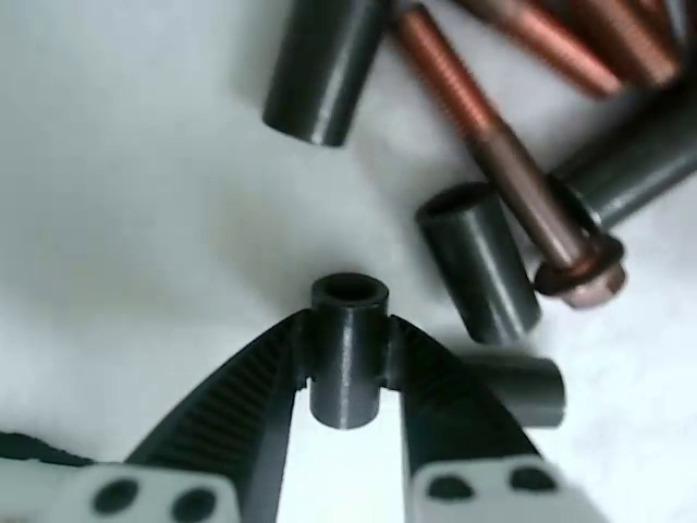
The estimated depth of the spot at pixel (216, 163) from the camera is 0.108 m.
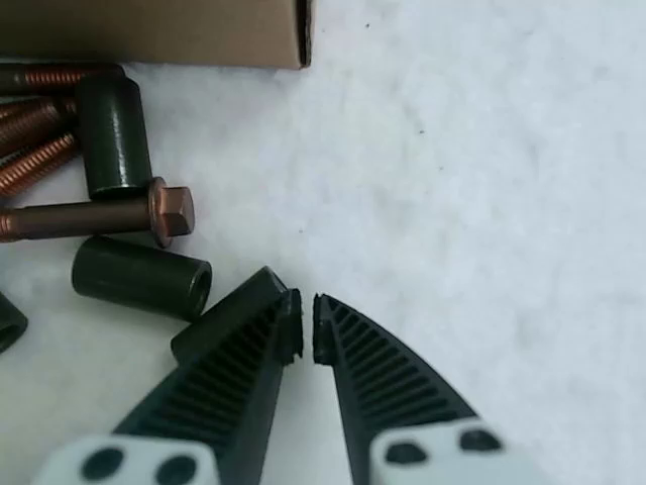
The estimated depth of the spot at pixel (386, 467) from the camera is 0.070 m.
